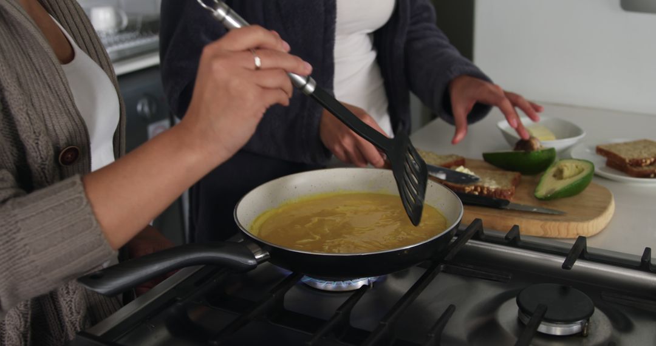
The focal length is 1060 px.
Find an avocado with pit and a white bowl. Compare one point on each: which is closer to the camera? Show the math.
Avocado with pit: at (522, 159), depth ≈ 154.7 cm
White bowl: at (554, 125), depth ≈ 175.5 cm
Compare the depths: 154.7 < 175.5
Answer: avocado with pit
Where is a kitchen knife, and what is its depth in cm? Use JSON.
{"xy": [503, 204], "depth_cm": 139.7}
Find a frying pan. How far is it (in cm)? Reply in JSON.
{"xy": [285, 254], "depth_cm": 114.6}
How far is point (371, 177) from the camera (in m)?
1.361
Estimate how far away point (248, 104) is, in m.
1.117
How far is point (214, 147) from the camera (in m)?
1.114
